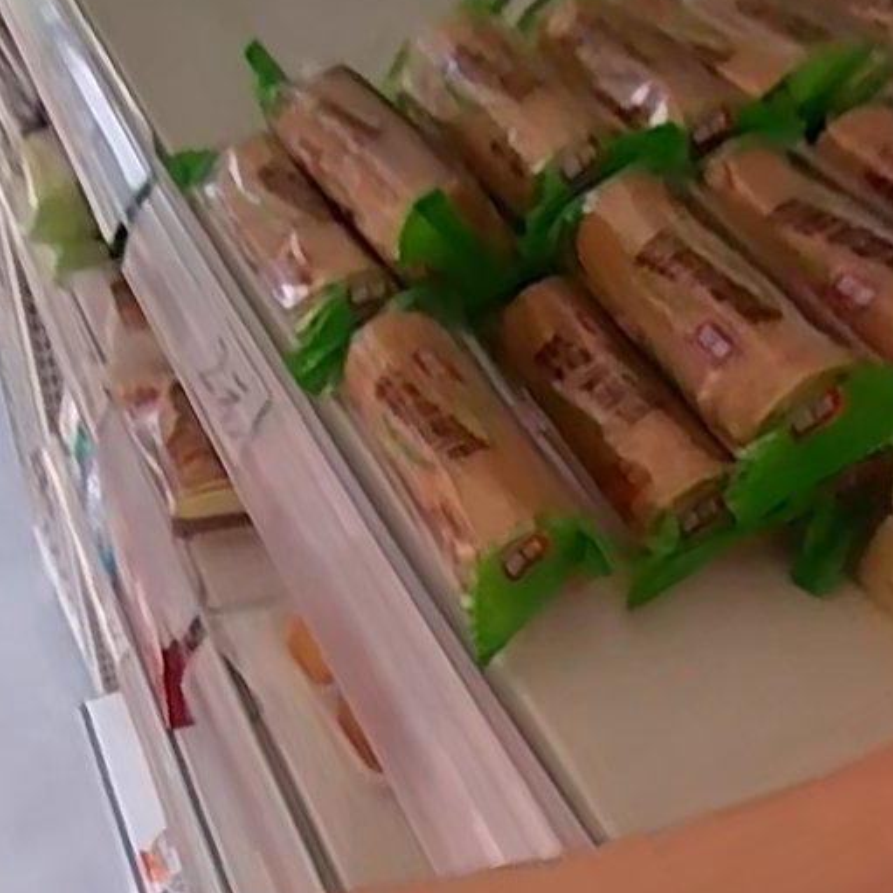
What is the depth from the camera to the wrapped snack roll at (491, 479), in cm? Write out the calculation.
Opposite edges: (351, 339), (549, 603)
Actual size across the line of sight ≈ 9.9 cm
Apparent size = sqrt((549 - 351)^2 + (603 - 339)^2) = 330 px
Focal length ≈ 1290 px
Distance from the camera = focal length * actual size / apparent size = 1290 * 9.9 / 330 = 38.7 cm
